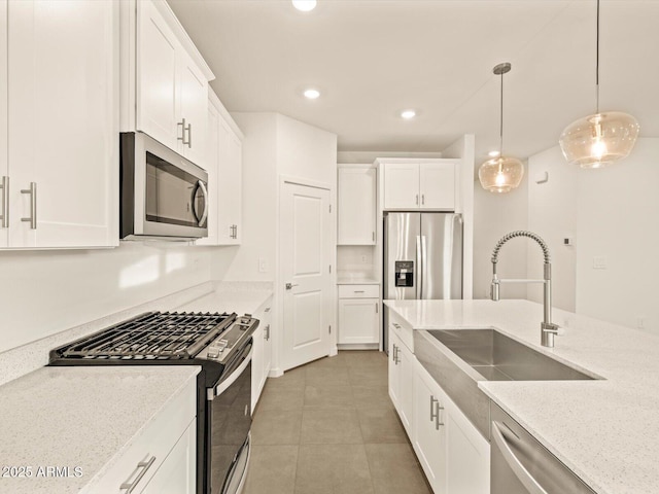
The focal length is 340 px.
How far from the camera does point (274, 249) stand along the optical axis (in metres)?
3.44

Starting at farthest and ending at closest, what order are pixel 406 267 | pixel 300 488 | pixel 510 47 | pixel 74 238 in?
pixel 406 267 → pixel 510 47 → pixel 300 488 → pixel 74 238

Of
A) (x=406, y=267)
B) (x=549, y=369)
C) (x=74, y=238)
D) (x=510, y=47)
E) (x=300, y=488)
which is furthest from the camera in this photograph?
(x=406, y=267)

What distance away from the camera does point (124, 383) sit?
1059mm

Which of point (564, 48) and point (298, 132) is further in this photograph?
point (298, 132)

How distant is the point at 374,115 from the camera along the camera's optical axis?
361 centimetres

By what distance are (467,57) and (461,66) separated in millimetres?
137

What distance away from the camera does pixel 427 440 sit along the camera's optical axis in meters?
1.76

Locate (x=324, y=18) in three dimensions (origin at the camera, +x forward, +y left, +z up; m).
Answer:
(2.03, 0.03, 1.35)

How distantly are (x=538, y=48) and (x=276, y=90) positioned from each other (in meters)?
2.00

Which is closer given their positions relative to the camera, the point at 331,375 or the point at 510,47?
the point at 510,47

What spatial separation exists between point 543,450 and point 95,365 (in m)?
1.36

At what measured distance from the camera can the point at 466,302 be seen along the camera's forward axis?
2678mm

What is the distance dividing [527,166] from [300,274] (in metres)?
4.35

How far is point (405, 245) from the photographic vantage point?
13.7ft

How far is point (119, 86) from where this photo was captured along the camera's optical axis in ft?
4.07

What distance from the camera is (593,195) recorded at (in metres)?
4.41

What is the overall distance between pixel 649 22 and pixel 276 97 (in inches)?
104

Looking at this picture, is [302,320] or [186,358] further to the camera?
[302,320]

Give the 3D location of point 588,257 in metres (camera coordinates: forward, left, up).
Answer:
(4.44, -3.34, -0.14)

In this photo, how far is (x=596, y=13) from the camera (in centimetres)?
200

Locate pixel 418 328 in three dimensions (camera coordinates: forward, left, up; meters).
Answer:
(1.91, -0.49, -0.45)

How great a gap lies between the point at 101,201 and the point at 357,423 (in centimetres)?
223
